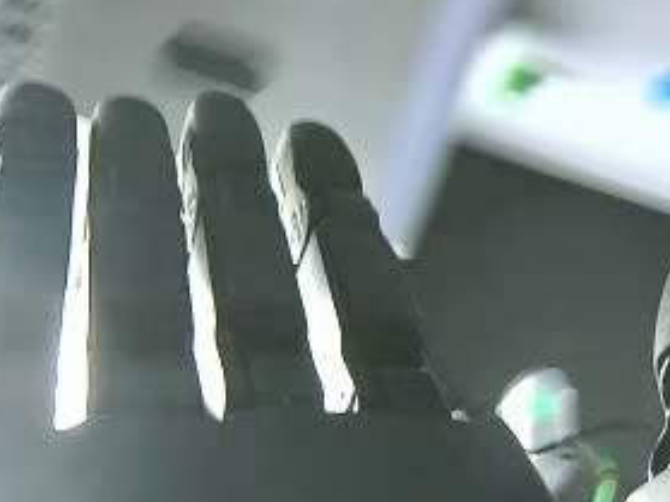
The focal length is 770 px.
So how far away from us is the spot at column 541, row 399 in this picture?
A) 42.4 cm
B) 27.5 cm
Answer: A)
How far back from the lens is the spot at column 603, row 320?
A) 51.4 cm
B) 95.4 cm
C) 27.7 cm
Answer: B)
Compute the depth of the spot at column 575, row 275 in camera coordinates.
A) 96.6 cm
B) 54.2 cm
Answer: A)
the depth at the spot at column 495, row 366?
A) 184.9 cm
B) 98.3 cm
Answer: B)
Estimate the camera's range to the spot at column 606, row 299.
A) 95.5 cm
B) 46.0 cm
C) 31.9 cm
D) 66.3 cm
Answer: A)
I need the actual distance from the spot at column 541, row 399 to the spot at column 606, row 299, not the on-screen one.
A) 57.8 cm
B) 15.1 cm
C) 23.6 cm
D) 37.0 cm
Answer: A)
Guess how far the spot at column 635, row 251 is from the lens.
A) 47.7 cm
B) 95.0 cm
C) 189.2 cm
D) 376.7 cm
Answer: B)
